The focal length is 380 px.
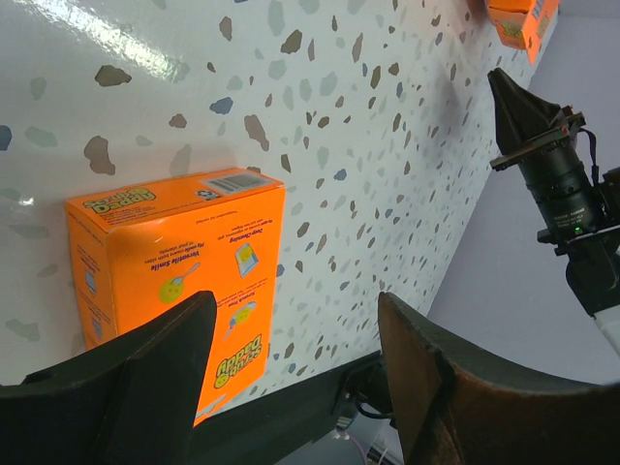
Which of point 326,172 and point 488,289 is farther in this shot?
point 488,289

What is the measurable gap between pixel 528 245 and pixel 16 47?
0.843 m

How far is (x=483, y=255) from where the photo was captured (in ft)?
2.664

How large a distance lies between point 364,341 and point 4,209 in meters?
0.490

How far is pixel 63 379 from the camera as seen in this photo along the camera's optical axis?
0.069 metres

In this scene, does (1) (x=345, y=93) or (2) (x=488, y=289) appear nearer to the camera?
(1) (x=345, y=93)

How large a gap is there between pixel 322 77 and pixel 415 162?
22.2 centimetres

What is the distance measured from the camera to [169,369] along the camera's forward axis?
100mm

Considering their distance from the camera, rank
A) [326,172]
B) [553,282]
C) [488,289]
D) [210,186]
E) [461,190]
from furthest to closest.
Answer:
[488,289], [553,282], [461,190], [326,172], [210,186]

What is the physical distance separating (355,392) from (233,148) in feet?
1.509

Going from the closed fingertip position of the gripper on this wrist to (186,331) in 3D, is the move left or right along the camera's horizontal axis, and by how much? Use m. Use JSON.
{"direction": "left", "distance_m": 0.031}

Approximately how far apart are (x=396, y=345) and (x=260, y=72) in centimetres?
18.0

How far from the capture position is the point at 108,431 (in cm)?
7.1

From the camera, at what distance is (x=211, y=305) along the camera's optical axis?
0.144m

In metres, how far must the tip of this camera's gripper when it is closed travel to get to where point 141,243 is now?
0.069

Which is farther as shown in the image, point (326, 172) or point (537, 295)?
point (537, 295)

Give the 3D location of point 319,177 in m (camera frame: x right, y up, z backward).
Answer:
(0.002, 0.048, -0.314)

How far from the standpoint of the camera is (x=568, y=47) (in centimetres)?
77.1

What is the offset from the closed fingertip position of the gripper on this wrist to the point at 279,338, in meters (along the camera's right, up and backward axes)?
(-0.027, -0.075, -0.215)

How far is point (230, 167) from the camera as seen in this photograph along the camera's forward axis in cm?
23.5

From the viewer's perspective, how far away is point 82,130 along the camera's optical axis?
0.162m

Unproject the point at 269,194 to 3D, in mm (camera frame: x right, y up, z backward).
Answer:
(-25, 23, -207)

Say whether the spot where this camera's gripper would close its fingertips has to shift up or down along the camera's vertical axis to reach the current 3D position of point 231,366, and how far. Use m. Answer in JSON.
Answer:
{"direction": "down", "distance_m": 0.060}

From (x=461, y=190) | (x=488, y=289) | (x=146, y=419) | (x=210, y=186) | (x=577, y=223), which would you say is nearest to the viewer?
(x=146, y=419)

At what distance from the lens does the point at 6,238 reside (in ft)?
0.510

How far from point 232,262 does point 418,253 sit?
455mm

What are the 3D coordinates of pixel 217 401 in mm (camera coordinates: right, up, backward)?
(-65, -109, -247)
